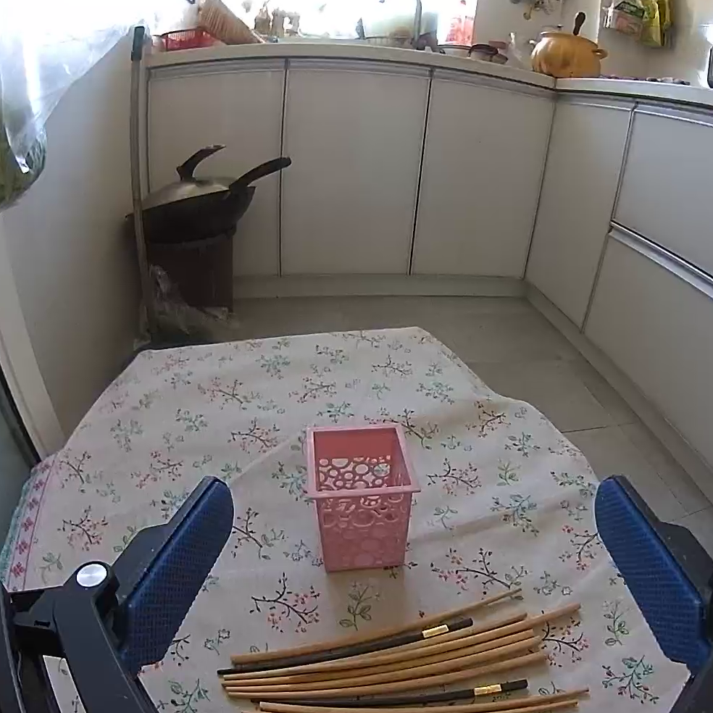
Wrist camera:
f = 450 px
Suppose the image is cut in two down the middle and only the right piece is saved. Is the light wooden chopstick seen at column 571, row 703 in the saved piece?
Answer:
yes
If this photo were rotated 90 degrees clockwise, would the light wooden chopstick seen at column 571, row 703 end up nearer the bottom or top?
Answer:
bottom
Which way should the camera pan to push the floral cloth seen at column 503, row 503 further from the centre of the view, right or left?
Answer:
left
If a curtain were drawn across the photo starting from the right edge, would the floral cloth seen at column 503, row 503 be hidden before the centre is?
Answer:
yes
